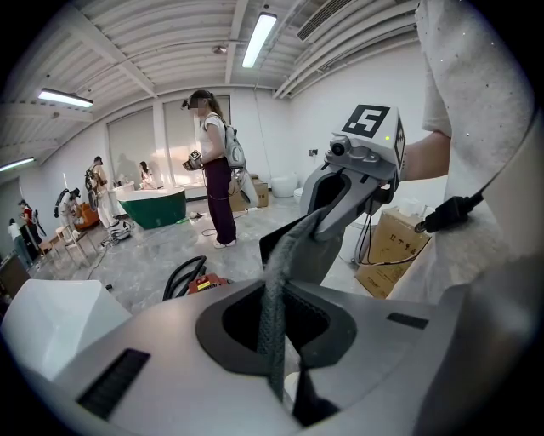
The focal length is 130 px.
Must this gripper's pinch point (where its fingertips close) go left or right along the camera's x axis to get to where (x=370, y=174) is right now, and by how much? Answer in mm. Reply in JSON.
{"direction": "right", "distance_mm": 107}

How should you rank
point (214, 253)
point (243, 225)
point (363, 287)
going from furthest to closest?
point (243, 225)
point (214, 253)
point (363, 287)

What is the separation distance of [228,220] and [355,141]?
1322mm

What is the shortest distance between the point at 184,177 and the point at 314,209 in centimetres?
370.6

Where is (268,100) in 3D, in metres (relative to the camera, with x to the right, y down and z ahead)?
(-0.082, -2.983, 2.672)

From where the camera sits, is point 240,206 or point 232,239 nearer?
point 232,239

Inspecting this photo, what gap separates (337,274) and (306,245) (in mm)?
1200

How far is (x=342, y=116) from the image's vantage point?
163.1 cm

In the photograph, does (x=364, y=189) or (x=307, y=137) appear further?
(x=307, y=137)

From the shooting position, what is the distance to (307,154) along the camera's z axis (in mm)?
2738

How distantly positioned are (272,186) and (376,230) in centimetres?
264.8

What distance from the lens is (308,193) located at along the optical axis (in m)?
0.169

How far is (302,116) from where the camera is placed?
8.296ft

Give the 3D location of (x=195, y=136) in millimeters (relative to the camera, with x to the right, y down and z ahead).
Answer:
(-1858, -1956, 2606)

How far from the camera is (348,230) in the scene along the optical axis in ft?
3.529

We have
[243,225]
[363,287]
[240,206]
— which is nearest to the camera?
[363,287]

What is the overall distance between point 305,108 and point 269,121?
0.999 m

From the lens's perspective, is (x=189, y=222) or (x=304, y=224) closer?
(x=304, y=224)

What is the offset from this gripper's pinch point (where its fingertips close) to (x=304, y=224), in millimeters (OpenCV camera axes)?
(27, -45, 21)

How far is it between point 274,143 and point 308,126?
1013mm

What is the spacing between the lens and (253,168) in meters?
3.309

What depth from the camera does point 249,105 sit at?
2.609m

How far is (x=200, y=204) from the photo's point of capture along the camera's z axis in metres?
2.807

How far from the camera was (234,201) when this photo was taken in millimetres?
2307

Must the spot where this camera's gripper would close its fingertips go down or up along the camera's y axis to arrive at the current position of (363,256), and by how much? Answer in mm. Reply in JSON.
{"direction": "down", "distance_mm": 348}

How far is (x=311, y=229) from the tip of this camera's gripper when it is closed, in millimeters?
58

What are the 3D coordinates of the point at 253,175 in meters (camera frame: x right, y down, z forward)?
(-0.409, -0.933, 2.893)
